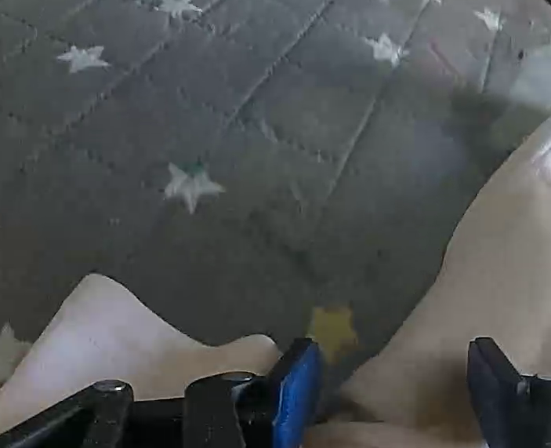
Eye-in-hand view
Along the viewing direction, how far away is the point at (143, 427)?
3.7 inches

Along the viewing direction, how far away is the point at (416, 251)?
8.9 inches

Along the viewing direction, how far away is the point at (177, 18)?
11.4 inches

